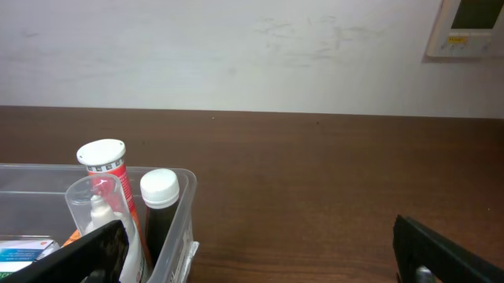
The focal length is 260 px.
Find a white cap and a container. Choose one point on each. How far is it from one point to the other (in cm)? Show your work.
White cap: pixel (160, 189), depth ≈ 20.2 cm
Container: pixel (34, 184), depth ≈ 27.8 cm
Gap across the image ≈ 16.7 cm
Depth gap = 27.8 − 20.2 = 7.6 cm
Straight-line distance = √(gap across the image² + depth gap²) = √(16.7² + 7.6²) = 18.3 cm
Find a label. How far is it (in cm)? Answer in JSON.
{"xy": [453, 39], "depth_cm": 54.3}
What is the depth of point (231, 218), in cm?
32.5
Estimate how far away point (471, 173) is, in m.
0.414
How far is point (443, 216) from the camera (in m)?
0.330
